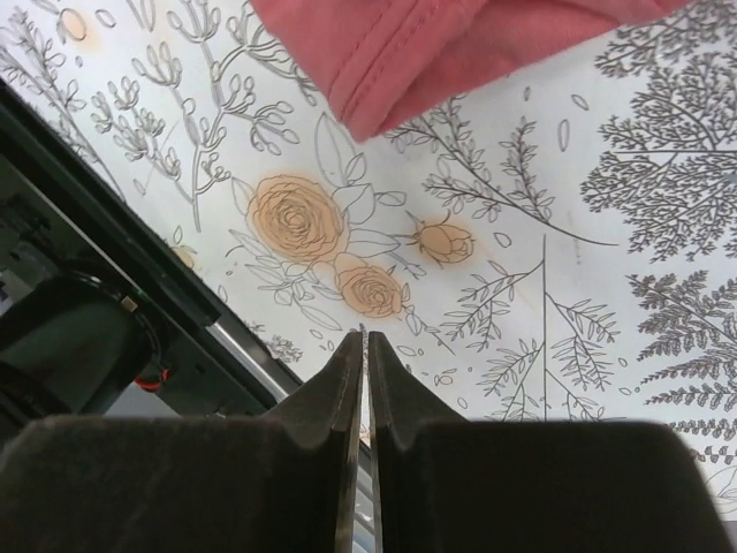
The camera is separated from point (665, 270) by 14.6 cm.
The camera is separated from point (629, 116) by 12.2 cm.
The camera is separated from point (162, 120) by 16.1 cm.
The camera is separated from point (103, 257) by 21.1 cm.
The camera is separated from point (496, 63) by 11.9 cm.
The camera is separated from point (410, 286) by 17.8 cm.
